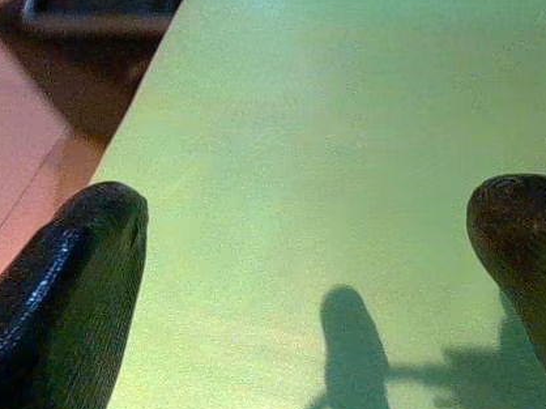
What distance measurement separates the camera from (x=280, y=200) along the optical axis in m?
0.230

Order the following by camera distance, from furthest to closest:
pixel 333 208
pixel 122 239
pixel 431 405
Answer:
pixel 333 208 > pixel 431 405 > pixel 122 239

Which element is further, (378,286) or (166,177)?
(166,177)

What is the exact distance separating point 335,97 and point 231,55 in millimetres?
67

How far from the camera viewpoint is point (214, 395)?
0.194m

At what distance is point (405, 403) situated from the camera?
0.181 metres

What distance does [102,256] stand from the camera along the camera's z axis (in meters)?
0.079

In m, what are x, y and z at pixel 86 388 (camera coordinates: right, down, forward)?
(-0.026, 0.026, 0.075)

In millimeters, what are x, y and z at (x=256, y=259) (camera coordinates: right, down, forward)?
(-7, 22, 218)

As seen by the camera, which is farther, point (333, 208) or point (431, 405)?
point (333, 208)

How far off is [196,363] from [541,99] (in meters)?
0.187

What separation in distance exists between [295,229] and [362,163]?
0.043 meters

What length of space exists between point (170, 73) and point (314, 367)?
0.175 metres

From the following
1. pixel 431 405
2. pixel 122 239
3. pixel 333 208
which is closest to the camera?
pixel 122 239

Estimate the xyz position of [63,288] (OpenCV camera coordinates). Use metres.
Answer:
(-0.027, 0.011, 0.069)

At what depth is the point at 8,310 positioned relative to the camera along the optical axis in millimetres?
65

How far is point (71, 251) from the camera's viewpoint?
0.074 metres

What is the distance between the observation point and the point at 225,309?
20.9cm

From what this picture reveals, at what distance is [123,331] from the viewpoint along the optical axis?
91mm

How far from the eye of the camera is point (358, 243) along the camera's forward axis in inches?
8.38

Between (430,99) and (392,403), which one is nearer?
(392,403)

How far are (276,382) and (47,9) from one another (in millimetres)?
770
